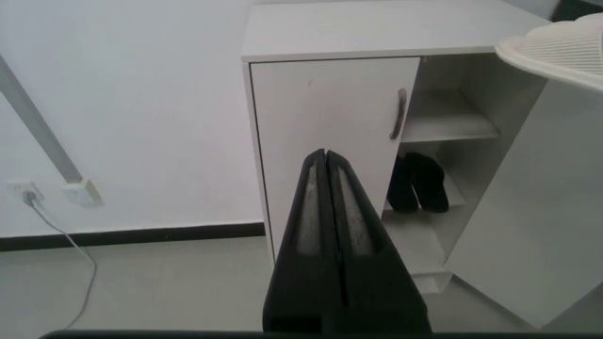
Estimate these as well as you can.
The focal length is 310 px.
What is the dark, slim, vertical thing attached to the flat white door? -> A door handle.
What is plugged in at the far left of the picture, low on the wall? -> It is a plug with a white cable, in a wall outlet.
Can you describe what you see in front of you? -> A white cabinet with one closed door and some open shelves holding a pair of black shoes or slippers stands against a white wall, with my dark gripper in the foreground and a cable on the floor to the left.
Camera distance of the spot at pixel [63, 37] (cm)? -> 60 cm
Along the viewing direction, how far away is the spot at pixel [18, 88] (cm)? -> 65 cm
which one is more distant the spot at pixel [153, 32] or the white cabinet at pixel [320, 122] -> the spot at pixel [153, 32]
